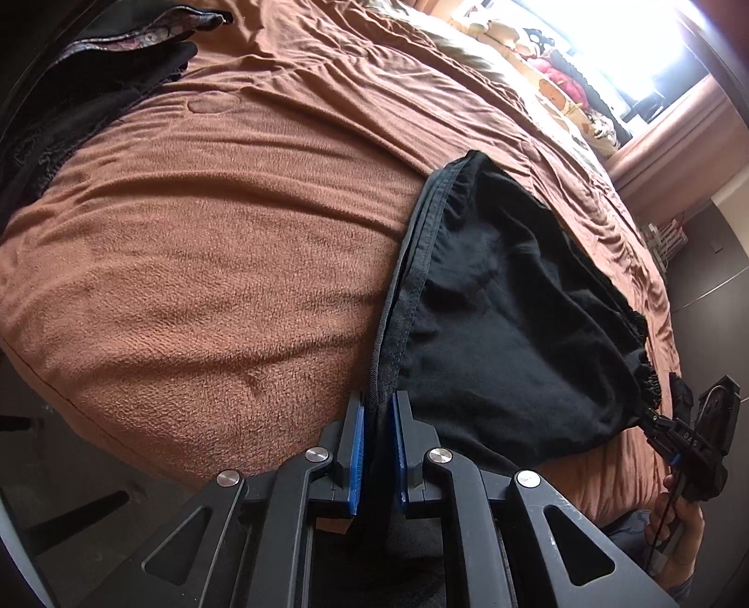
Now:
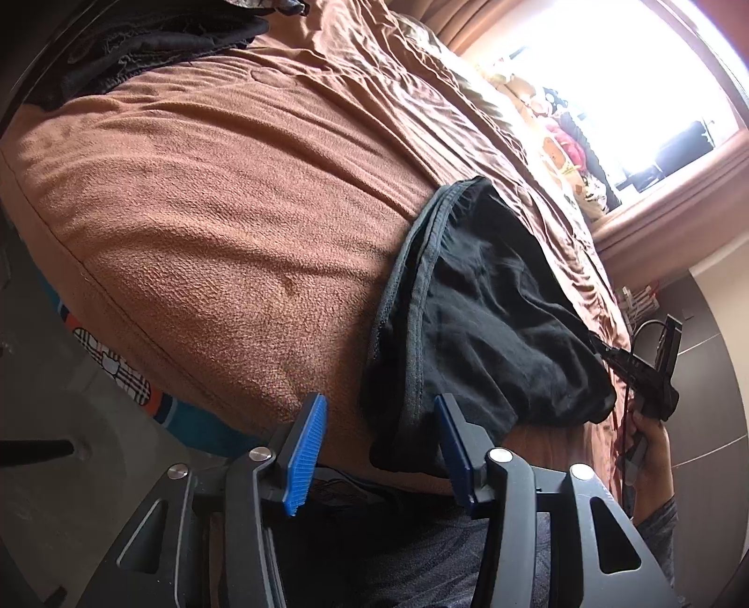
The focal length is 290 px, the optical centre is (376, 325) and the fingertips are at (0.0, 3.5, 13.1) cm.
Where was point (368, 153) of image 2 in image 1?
[333, 160]
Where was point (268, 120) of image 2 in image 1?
[206, 165]
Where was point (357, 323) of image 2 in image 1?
[339, 402]
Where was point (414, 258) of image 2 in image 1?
[396, 293]
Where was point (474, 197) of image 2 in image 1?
[471, 180]
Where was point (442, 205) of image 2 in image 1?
[432, 201]
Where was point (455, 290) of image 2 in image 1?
[454, 315]
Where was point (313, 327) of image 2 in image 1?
[287, 424]
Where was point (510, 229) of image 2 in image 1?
[518, 206]
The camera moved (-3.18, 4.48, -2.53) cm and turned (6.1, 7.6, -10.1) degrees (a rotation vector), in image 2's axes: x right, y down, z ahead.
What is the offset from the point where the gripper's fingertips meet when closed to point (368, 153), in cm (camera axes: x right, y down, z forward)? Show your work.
Match in image 1: (333, 160)
Lens distortion: significant, but it mostly cancels in the depth
Corrected for the turn = (333, 160) rotated by (-6.1, -7.6, 10.1) degrees = (323, 188)
Shift in x = 323 - 368 = -45 px
Pixels from centre = 323 - 376 = -53 px
Depth = (focal length * move right - pixels from centre * move ahead) / shift = (290 * (-3.18) - (-53) * (-2.53)) / (-45) = (-922.2 - 134.09) / (-45) = -1056.29 / (-45) = 23.5 cm
Right of the camera ≈ -0.8 cm
Down from the camera ≈ -16.0 cm
From the fingertips = (right, down, depth) - fingertips = (-0.8, -16.0, 23.5) - (0.0, 3.5, 13.1) = (-0.8, -19.5, 10.4) cm
Between the fingers? no
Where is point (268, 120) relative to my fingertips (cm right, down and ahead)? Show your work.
Match in image 1: (206, 165)
Lens distortion: significant, but it mostly cancels in the depth
Corrected for the turn = (206, 165) rotated by (-6.1, -7.6, 10.1) degrees = (192, 161)
Shift in x = 192 - 268 = -76 px
Pixels from centre = 192 - 376 = -184 px
Depth = (focal length * move right - pixels from centre * move ahead) / shift = (290 * (-3.18) - (-184) * (-2.53)) / (-76) = (-922.2 - 465.52) / (-76) = -1387.72 / (-76) = 18.3 cm
Right of the camera ≈ -9.0 cm
Down from the camera ≈ -17.0 cm
From the fingertips = (right, down, depth) - fingertips = (-9.0, -17.0, 18.3) - (0.0, 3.5, 13.1) = (-9.0, -20.5, 5.2) cm
Between the fingers? no
